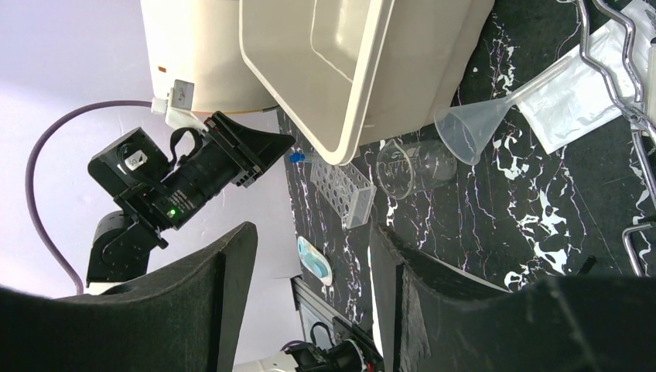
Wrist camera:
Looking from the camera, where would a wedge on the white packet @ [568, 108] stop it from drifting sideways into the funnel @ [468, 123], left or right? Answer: left
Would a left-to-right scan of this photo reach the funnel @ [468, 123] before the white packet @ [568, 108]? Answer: yes
